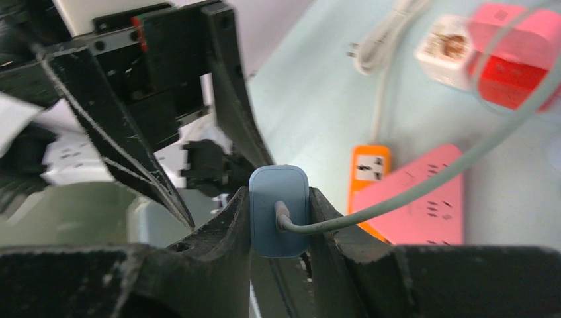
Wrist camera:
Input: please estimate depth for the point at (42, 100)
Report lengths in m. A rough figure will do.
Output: around 0.26 metres
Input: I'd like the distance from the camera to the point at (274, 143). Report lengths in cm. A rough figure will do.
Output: around 57 centimetres
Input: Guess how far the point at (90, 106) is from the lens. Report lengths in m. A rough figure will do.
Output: around 0.15 metres
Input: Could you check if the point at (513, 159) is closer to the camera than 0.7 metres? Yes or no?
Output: yes
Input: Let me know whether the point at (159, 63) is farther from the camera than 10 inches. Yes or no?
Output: no
